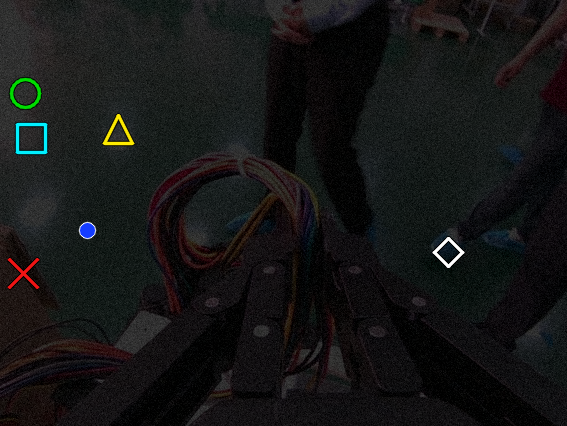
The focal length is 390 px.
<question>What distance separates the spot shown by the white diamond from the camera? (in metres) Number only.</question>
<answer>1.82</answer>
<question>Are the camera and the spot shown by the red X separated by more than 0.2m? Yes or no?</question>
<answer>yes</answer>
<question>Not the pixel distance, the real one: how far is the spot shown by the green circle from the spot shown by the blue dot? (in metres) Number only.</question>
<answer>1.38</answer>
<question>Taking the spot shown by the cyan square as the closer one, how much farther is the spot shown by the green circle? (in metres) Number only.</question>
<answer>0.35</answer>
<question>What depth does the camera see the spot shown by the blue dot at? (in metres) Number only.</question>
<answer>1.65</answer>
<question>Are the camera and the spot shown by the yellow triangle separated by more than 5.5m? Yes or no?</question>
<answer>no</answer>
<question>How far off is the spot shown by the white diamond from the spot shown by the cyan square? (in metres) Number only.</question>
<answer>2.23</answer>
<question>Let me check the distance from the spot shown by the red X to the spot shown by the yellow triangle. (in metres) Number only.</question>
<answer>2.17</answer>
